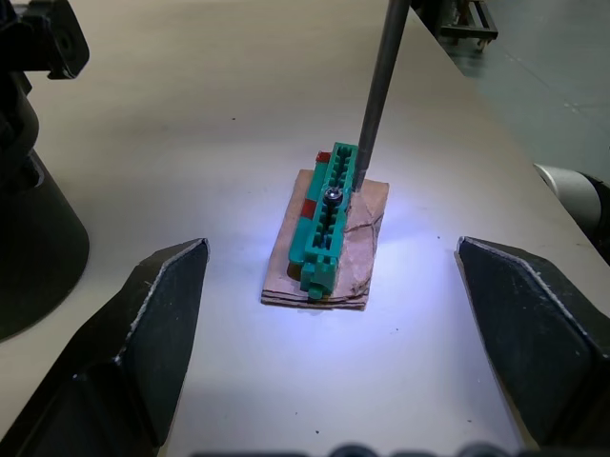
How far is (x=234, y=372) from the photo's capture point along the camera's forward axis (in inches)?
3.50

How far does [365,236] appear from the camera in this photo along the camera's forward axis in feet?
0.369

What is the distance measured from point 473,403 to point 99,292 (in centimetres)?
9.9

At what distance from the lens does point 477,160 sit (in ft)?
0.473

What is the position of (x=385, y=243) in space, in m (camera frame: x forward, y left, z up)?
(0.115, -0.025, -0.005)

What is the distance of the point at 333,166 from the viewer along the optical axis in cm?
11.2

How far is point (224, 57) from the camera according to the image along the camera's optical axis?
0.642 feet

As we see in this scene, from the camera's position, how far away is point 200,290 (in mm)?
100

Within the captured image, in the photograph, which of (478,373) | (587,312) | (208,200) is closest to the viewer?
(587,312)

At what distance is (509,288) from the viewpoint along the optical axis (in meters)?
0.078

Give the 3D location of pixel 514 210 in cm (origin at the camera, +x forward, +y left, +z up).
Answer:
(12.6, -7.1, 0.5)

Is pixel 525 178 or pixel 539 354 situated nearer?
pixel 539 354

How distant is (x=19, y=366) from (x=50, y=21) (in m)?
0.078

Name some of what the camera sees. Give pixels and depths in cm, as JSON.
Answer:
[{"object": "tan card", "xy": [360, 258], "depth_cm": 10.8}, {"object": "small green block", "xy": [326, 209], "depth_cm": 10.4}]

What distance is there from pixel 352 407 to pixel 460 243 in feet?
0.178

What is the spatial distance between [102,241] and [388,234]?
0.088 metres

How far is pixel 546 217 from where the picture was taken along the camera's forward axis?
0.402ft

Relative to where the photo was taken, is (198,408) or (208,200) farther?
(208,200)
